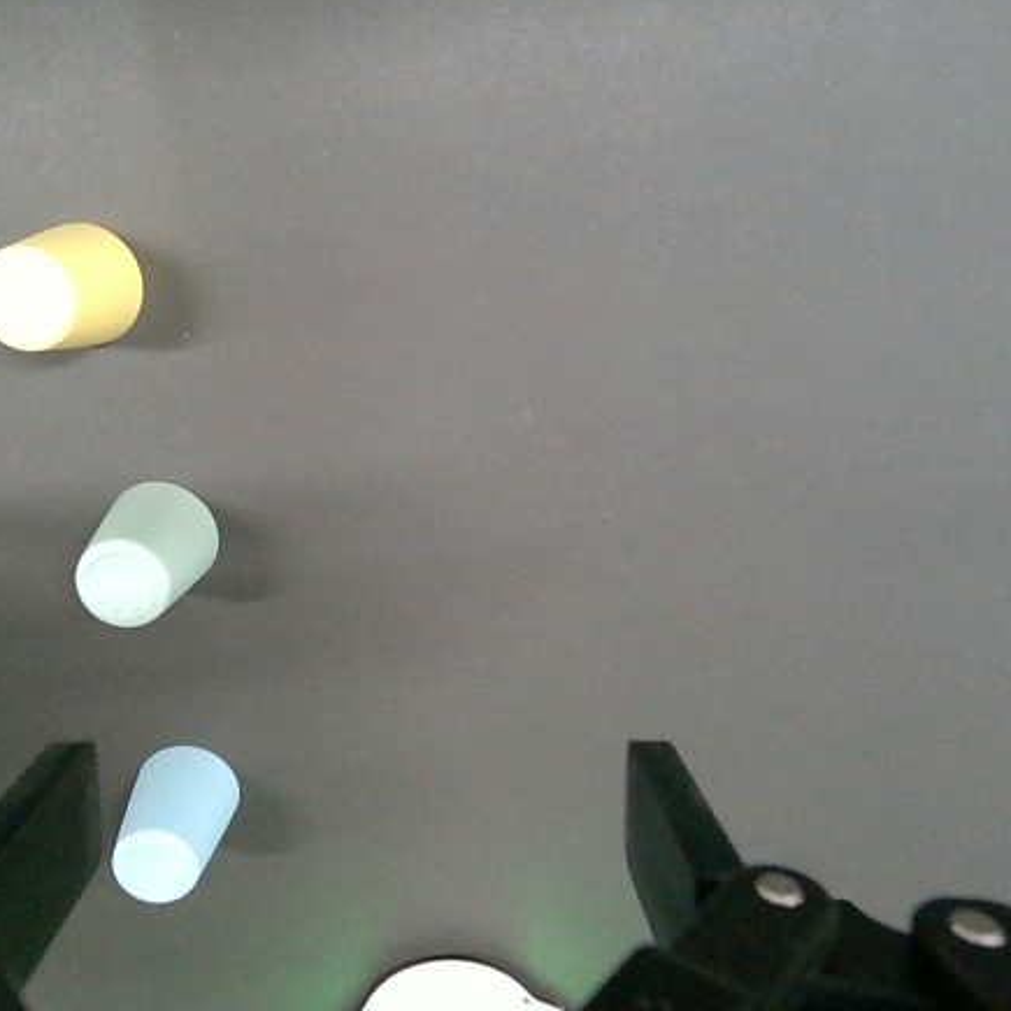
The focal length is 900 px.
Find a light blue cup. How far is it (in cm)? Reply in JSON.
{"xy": [173, 821], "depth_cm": 58.3}
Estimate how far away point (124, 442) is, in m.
0.59
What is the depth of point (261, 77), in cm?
52.4
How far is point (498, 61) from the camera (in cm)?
51.9
